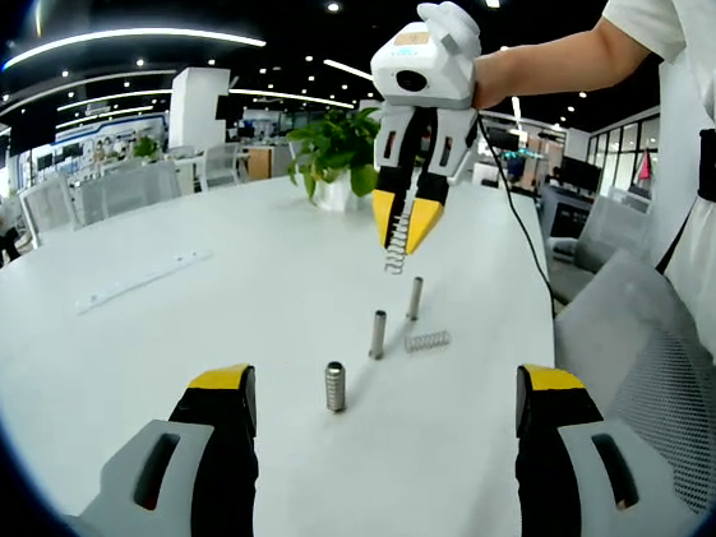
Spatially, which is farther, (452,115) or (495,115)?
(495,115)

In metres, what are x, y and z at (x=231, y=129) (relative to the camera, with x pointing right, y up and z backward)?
(-2.816, 2.951, -4.857)

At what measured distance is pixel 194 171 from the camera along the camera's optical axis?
253.7cm

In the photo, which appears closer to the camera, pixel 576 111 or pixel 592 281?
pixel 592 281

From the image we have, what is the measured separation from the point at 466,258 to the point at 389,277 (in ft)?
0.649

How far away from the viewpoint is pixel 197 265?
0.421 m

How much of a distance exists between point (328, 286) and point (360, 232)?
0.243 meters

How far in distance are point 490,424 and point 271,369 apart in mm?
219

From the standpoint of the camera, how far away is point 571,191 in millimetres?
2279

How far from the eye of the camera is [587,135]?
3934 millimetres

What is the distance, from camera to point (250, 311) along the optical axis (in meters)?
0.331

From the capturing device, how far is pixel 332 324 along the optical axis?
32.4 cm

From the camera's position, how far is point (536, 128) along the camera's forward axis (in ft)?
15.031

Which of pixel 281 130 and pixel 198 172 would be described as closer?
pixel 198 172

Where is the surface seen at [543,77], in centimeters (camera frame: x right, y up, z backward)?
(19.0, 19.9, -17.8)

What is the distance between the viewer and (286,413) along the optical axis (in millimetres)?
207

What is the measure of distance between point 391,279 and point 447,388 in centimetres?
21.9

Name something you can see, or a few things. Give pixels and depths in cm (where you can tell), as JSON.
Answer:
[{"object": "green plant", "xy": [332, 161], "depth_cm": 63.7}, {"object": "loose spring", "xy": [429, 339], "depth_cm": 30.6}, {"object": "white power strip", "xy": [141, 281]}]
